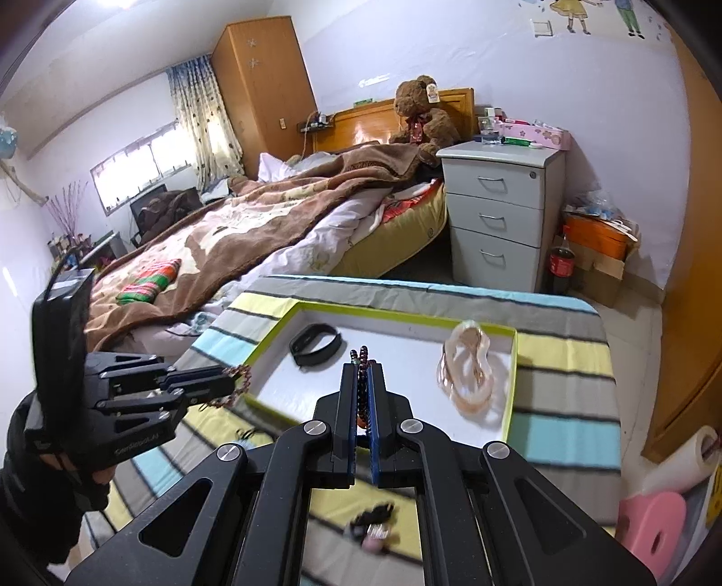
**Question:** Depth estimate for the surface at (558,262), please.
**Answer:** I'd estimate 82.5 centimetres.

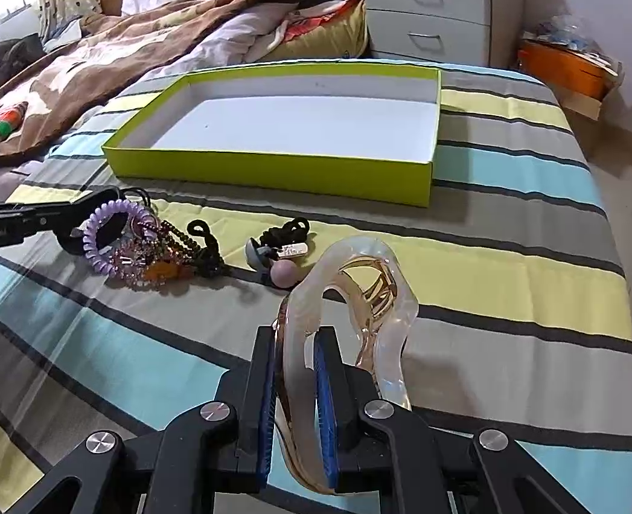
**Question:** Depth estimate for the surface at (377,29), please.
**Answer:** I'd estimate 96.3 centimetres.

